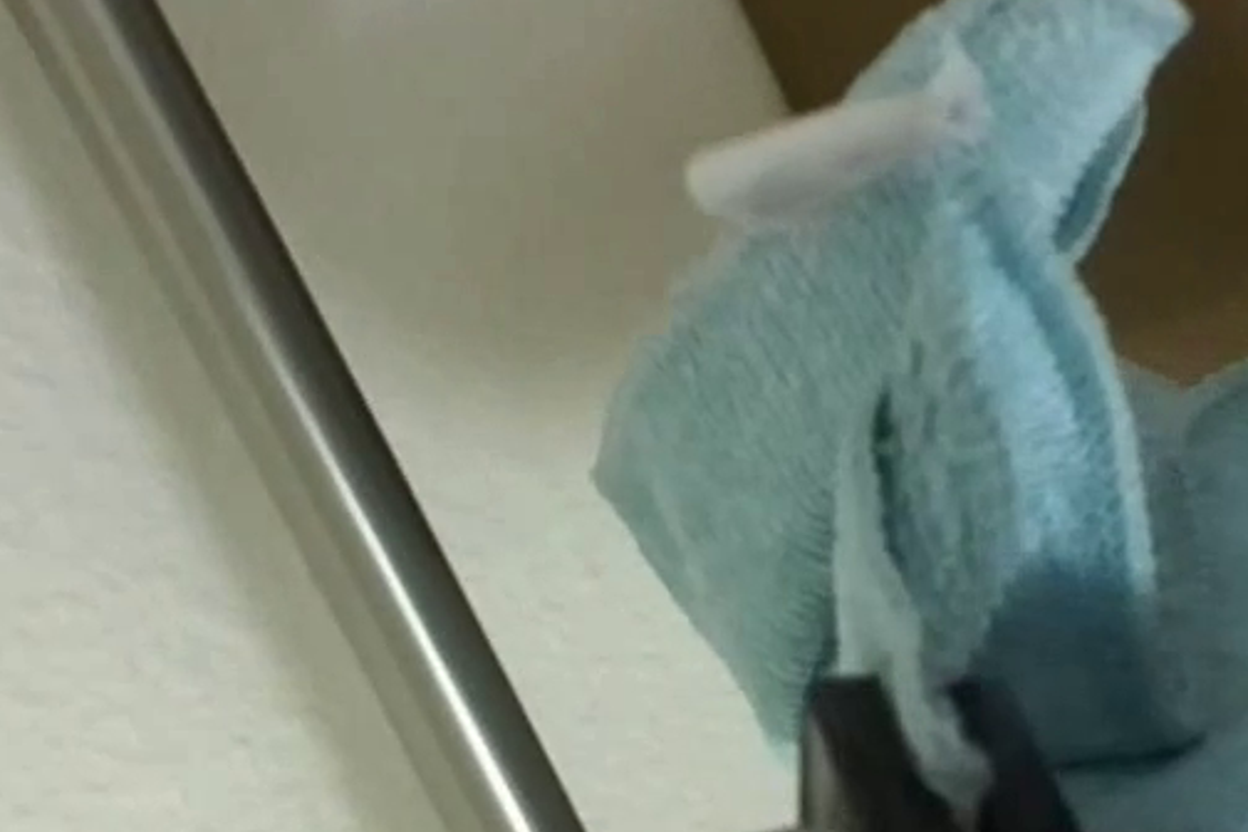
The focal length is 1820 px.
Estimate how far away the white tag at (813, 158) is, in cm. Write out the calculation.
Real span: about 2.7 cm
Endpoints: (696, 205), (979, 92)
Span in the image = sqrt((979 - 696)^2 + (205 - 92)^2) = 305 px
Distance from the camera = focal length * real span / span in the image = 1820 * 2.7 / 305 = 16.1 cm
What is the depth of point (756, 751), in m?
0.428
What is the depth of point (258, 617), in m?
0.339
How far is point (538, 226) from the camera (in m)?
0.415
